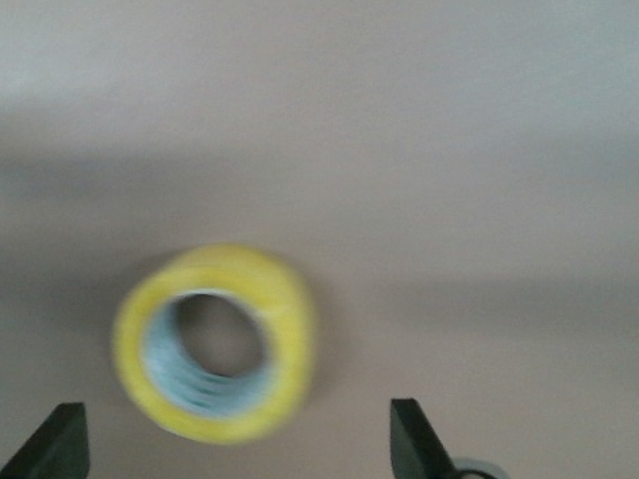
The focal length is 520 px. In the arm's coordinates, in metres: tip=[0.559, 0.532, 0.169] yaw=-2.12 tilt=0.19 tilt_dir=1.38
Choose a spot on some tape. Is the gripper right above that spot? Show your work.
Tape: pixel (208, 406)
Where the gripper would land: (288, 301)
Offset right in the picture ≈ -0.044 m
Offset up in the picture ≈ -0.062 m
Picture right, in the arm's axes = (cos(yaw), sin(yaw)) = (cos(-2.12), sin(-2.12)) = (-0.522, -0.853)
Picture up, in the arm's axes = (-sin(yaw), cos(yaw)) = (0.853, -0.522)
Move = offset right × picture right + offset up × picture up = -0.044 × (-0.522, -0.853) + (-0.062) × (0.853, -0.522) = (-0.030, 0.070) m
New position = tip + move = (0.559, 0.532) + (-0.030, 0.070) = (0.529, 0.602) m
Length of the move = √((-0.030)² + 0.070²) = 0.076 m
Lined up (within 0.02 m)? 0.076 ≥ 0.02, so no
